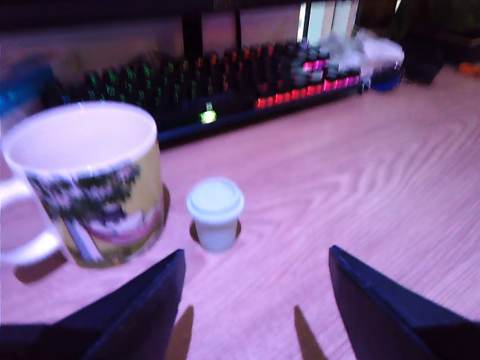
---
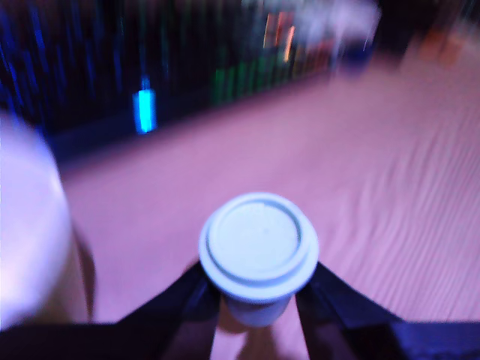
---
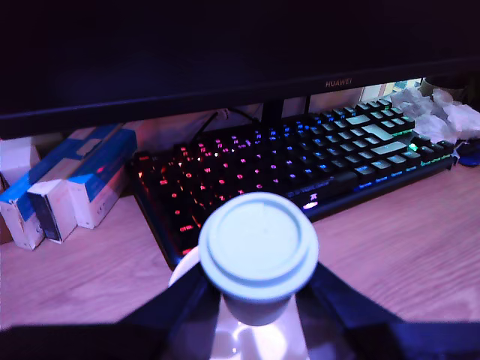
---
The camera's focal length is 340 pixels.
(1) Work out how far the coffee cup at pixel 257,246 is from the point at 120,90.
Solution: 0.180 m
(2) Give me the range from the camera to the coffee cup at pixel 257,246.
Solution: 0.097 m
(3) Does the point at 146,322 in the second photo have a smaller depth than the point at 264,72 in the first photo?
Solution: yep
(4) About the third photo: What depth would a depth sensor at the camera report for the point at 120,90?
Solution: 0.232 m
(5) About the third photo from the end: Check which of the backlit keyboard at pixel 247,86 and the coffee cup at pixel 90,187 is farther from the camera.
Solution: the backlit keyboard
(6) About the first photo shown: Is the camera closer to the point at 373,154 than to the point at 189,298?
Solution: nope
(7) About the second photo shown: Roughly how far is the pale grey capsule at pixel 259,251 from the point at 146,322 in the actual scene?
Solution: 0.034 m
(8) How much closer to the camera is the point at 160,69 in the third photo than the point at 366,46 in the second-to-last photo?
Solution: 0.146 m
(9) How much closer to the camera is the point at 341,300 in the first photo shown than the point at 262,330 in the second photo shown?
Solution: 0.043 m
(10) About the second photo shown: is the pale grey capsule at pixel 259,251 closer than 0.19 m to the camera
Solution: yep
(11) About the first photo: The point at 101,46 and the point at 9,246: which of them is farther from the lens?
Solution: the point at 101,46
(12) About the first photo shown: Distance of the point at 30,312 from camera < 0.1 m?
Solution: nope
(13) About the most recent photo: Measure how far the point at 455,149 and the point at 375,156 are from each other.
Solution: 0.149 m
